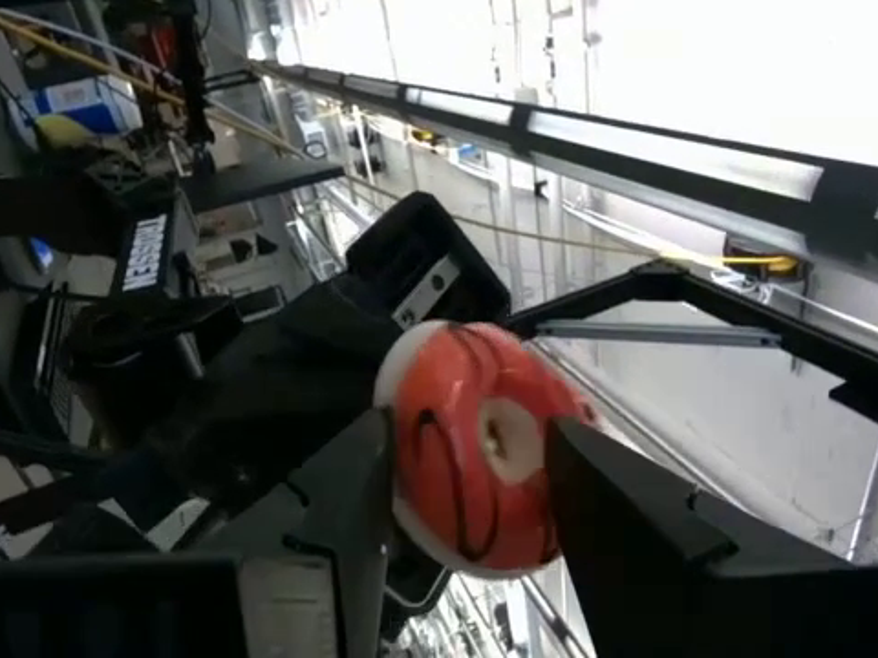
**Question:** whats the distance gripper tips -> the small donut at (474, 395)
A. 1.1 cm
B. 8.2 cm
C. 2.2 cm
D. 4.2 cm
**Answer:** A

